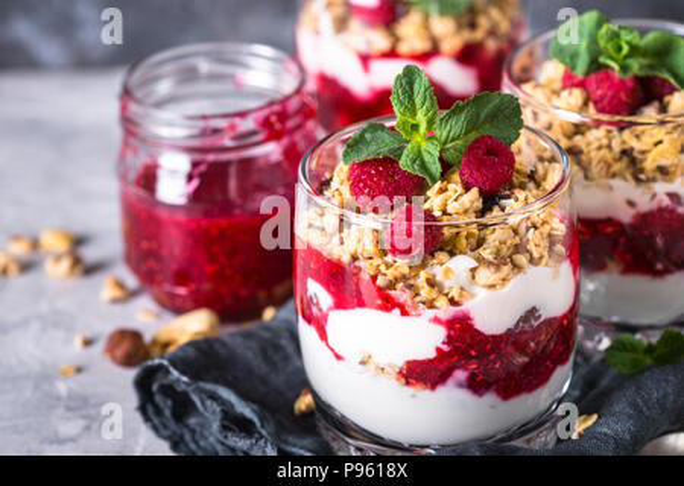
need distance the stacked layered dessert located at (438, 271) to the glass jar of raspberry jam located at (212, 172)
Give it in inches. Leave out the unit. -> 5.8
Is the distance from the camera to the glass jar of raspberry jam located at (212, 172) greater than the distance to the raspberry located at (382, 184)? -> Yes.
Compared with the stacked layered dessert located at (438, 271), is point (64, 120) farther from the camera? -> Yes.
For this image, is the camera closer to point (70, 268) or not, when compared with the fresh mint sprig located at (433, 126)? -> No.
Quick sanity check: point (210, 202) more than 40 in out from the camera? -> No.
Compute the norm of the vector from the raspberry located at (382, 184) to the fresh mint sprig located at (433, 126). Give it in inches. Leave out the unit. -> 1.0
